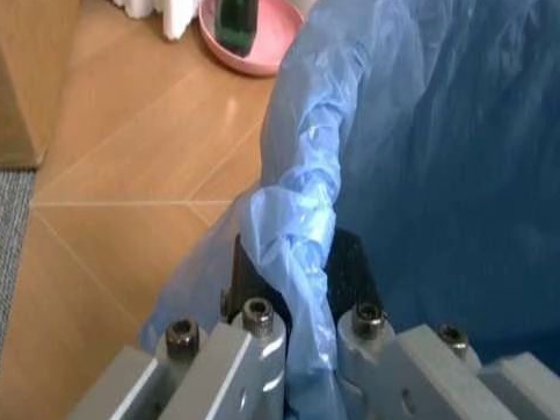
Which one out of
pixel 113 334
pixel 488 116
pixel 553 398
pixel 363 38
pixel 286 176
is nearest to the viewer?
pixel 553 398

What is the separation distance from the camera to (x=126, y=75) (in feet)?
1.972

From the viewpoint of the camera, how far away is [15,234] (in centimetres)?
43.2

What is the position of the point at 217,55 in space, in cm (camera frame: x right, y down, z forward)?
(-11.1, -20.4, 65.6)

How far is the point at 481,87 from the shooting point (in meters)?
0.179

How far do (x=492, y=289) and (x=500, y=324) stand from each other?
0.016 m

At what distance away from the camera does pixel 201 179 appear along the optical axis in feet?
1.765

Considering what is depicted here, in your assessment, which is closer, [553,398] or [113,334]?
[553,398]

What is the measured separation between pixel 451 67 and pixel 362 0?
7.0 centimetres

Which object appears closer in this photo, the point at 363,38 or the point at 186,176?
the point at 363,38

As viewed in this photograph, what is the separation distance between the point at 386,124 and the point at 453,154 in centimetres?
4.7

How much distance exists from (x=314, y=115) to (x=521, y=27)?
4.65 inches

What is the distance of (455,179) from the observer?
0.685 feet

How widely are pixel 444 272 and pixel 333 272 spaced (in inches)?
6.34

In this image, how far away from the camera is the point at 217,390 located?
6.9 cm

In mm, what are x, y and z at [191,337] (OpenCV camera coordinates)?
(-22, 23, 90)

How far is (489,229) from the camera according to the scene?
219 mm

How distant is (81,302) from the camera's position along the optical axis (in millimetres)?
414

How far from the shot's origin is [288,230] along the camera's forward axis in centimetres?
8.7

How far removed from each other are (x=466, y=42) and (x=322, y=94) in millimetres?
96

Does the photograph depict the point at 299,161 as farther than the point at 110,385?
Yes

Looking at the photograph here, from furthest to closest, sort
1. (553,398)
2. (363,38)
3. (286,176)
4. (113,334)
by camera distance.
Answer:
(113,334) → (363,38) → (286,176) → (553,398)

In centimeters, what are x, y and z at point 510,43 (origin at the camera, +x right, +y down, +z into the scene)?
(10.0, -5.4, 16.8)
